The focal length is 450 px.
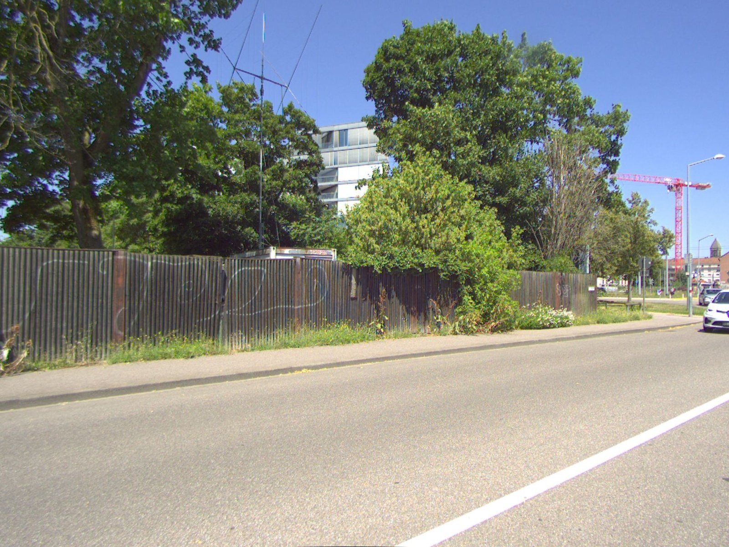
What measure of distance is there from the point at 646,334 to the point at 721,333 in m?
2.67

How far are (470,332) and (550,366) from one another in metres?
4.93

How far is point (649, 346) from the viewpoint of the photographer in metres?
11.6

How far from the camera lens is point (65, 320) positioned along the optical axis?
26.5 ft

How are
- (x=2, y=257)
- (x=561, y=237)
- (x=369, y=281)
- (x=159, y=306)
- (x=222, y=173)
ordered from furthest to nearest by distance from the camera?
(x=222, y=173) > (x=561, y=237) > (x=369, y=281) > (x=159, y=306) > (x=2, y=257)

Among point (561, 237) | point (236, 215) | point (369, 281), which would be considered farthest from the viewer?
point (236, 215)

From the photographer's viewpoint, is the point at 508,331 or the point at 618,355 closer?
the point at 618,355

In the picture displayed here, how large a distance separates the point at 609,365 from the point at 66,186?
17553 millimetres

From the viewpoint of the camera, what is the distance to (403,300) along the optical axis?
13.4m

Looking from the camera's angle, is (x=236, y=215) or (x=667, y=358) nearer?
(x=667, y=358)

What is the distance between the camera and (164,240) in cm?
3011

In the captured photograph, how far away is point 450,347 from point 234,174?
835 inches

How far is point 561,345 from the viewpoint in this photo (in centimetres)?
1143

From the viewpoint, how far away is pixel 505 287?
14.8 metres

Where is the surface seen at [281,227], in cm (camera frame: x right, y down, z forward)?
(-641, -338, 3445)

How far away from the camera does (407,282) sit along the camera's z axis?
1341 centimetres

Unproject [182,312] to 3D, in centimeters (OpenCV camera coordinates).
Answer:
(-384, 79, 931)

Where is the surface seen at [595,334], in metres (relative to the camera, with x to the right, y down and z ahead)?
(7.20, 1.84, 14.17)

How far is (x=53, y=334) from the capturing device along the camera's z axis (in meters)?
7.96

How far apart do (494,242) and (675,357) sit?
8520 millimetres

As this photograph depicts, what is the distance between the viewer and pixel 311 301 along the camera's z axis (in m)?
11.3

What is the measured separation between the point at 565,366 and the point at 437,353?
2.66 meters
